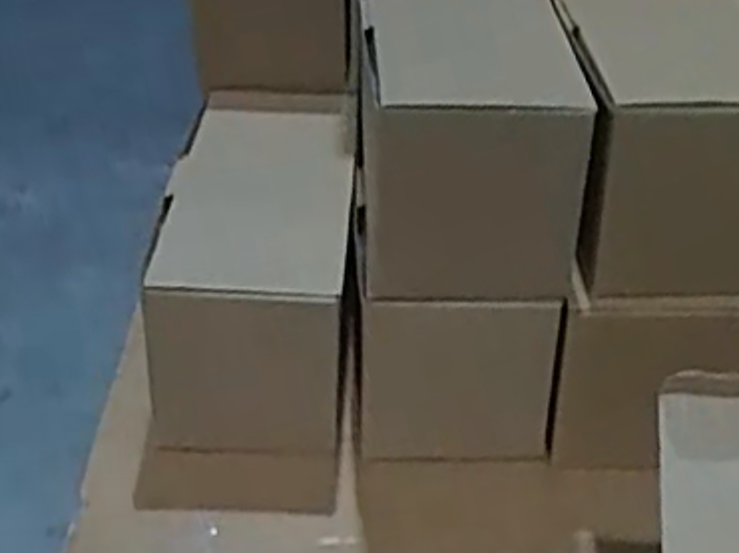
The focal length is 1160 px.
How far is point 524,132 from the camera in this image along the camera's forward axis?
19.48 inches

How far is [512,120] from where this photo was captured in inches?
19.02

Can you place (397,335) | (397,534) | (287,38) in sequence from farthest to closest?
(287,38)
(397,534)
(397,335)

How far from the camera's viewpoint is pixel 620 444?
0.555m

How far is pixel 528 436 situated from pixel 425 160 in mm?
144

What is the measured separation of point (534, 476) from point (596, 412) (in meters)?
0.048

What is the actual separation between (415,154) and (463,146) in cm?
2.4

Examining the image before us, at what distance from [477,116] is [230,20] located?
49.5 cm

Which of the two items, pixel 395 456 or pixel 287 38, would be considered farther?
pixel 287 38

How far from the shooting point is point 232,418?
565 mm

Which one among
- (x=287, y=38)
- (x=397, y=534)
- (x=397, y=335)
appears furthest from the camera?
(x=287, y=38)

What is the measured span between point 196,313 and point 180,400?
0.055 m

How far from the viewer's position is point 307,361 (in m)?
0.546

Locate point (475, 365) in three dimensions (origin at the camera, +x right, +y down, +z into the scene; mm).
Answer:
(49, 41, 538)

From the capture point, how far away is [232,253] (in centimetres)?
71.3

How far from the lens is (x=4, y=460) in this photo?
166.1 centimetres

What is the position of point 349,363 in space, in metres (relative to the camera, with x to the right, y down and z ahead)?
(-0.009, 0.041, 0.547)

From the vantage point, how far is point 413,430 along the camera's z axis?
1.850 feet

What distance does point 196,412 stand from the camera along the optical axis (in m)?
0.562

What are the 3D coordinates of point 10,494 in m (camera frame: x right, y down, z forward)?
(-0.490, 0.298, 1.612)

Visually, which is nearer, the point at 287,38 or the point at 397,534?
the point at 397,534

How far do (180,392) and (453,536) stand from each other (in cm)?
15.7
